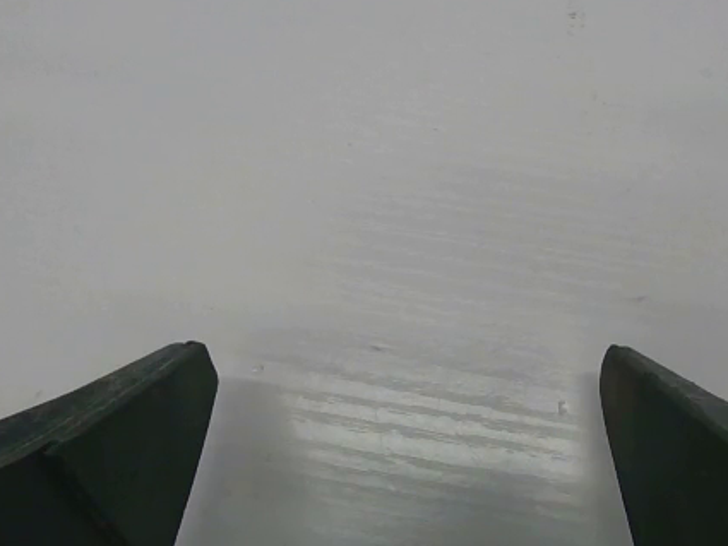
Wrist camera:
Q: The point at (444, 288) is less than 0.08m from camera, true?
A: No.
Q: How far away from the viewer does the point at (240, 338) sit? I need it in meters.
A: It's 0.181m away.
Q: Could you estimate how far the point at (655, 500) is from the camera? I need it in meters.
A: Close to 0.110m.
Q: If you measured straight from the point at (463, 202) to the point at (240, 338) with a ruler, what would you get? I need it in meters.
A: Around 0.070m.
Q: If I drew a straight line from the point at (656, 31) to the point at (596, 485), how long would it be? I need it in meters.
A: Around 0.131m.
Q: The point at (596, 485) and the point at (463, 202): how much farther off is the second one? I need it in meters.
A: 0.030m, approximately.
